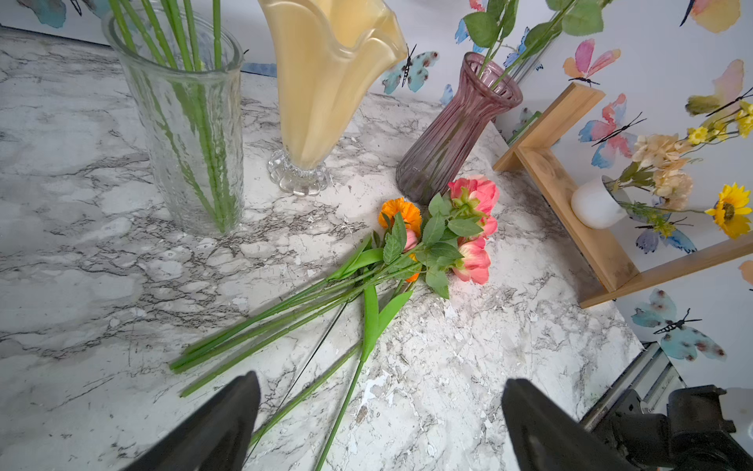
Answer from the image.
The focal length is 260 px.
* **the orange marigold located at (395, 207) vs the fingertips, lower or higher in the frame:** higher
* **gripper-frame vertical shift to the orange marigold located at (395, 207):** 5.8 cm down
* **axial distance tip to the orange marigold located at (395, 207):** 33.5 cm
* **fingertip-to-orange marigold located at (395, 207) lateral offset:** 2.6 cm to the right
